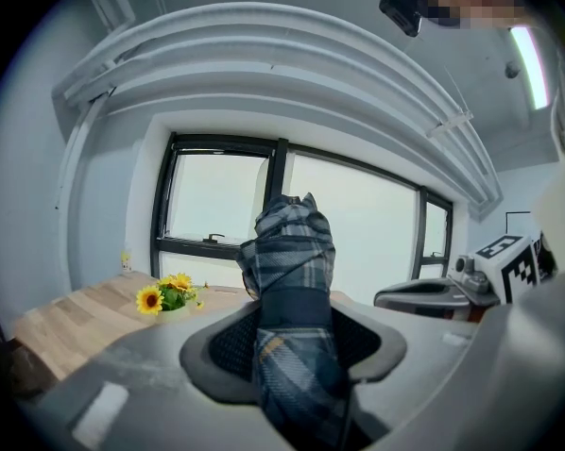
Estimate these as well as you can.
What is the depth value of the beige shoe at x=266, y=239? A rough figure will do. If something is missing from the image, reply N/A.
N/A
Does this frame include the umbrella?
Yep.
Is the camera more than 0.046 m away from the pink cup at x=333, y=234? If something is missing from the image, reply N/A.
N/A
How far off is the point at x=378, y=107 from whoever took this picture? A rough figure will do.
0.67 m.
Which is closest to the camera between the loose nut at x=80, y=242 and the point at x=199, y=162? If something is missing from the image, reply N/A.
N/A
